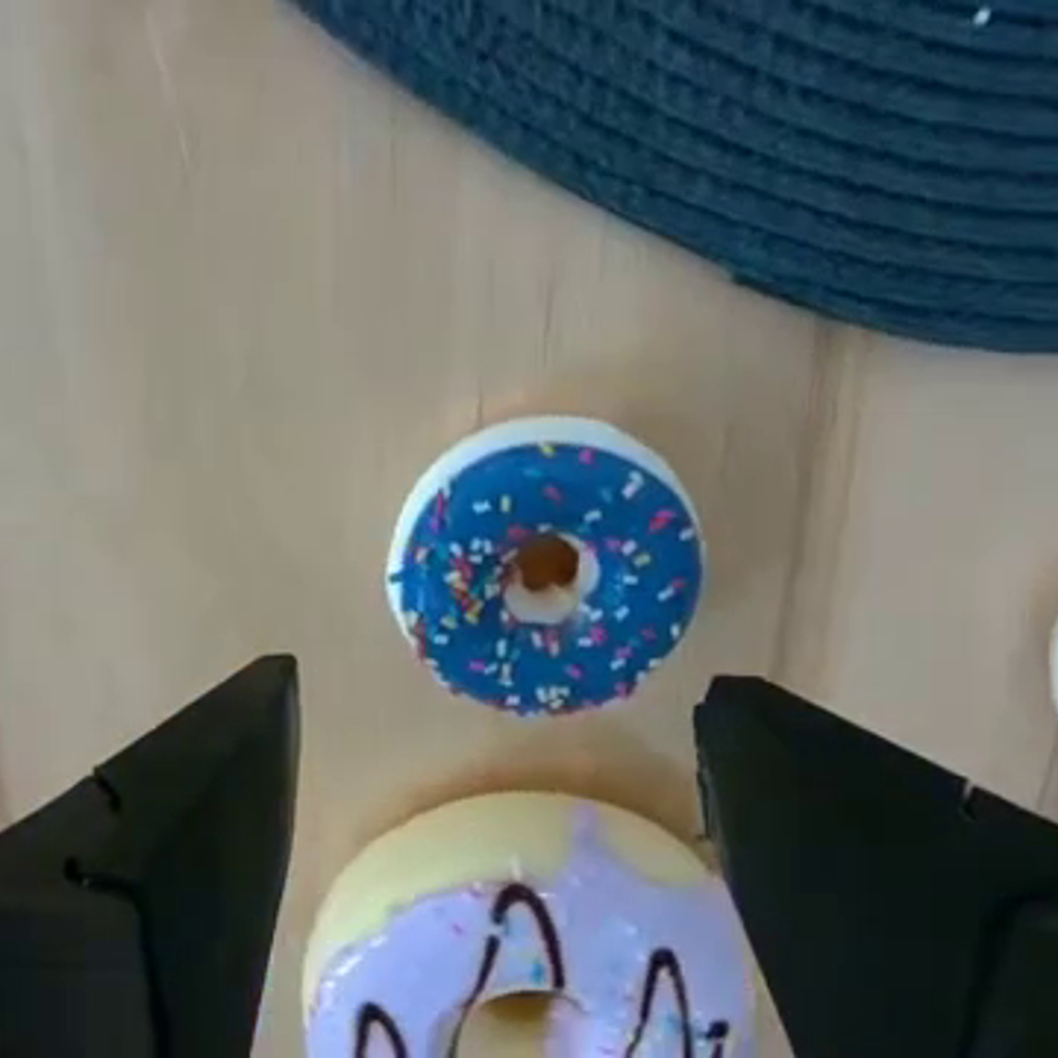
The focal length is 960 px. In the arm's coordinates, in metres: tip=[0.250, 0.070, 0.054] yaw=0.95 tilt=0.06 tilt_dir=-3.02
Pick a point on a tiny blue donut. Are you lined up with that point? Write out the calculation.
Tiny blue donut: pixel (548, 539)
Where the gripper would land: (500, 595)
Gap right in the image ≈ 0.008 m
Gap up in the image ≈ 0.007 m
Image right, in the arm's axes = (cos(yaw), sin(yaw)) = (cos(0.95), sin(0.95)) = (0.582, 0.813)
Image up, in the arm's axes = (-sin(yaw), cos(yaw)) = (-0.813, 0.582)
Move = gap right × image right + gap up × image up = 0.008 × (0.582, 0.813) + 0.007 × (-0.813, 0.582) = (-0.001, 0.011) m
Target = tip + move = (0.250, 0.070) + (-0.001, 0.011) = (0.249, 0.081) m
Distance to move = √((-0.001)² + 0.011²) = 0.011 m
Lined up (within 0.02 m)? 0.011 < 0.02, so yes
